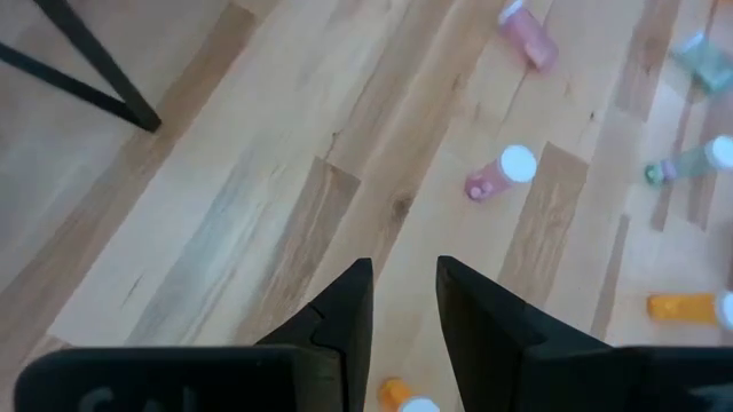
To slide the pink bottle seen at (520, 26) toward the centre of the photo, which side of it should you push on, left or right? Right.
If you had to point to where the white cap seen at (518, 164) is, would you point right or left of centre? Right.
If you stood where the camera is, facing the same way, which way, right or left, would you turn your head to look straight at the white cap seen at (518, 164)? Right.
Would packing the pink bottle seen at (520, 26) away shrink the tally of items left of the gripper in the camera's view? No.
